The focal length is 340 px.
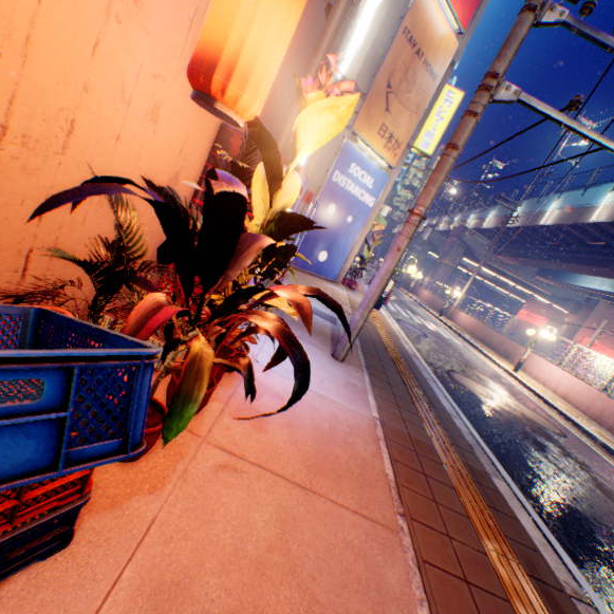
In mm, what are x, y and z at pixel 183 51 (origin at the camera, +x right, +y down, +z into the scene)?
(-838, -1736, 2313)

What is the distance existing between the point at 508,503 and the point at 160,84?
483cm

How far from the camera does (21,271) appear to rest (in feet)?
6.25

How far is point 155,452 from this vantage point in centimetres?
202

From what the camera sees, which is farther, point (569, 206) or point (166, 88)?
point (569, 206)

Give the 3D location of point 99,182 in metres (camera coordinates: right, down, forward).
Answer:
(-1.01, -0.61, 1.67)

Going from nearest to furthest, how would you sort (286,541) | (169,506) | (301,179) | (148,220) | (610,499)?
1. (169,506)
2. (286,541)
3. (148,220)
4. (301,179)
5. (610,499)

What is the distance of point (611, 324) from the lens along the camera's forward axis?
38.5 m

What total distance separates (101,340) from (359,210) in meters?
12.1

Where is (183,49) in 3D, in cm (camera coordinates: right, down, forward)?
(-83, -174, 230)

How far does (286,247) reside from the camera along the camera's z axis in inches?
114

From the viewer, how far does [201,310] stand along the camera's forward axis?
1.80m

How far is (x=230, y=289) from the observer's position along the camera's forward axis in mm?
2307

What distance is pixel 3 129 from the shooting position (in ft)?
4.80

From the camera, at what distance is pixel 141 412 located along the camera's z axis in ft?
2.73

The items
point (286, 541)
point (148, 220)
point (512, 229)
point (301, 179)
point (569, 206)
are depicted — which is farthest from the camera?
point (512, 229)

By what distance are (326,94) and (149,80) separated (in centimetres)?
114

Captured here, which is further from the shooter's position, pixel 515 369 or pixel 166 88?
pixel 515 369

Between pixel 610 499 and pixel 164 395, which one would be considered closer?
pixel 164 395

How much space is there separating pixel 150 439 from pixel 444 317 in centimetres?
2754

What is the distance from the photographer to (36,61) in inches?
57.5

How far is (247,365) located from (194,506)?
2.62 feet

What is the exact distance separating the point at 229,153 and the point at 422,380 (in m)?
5.06
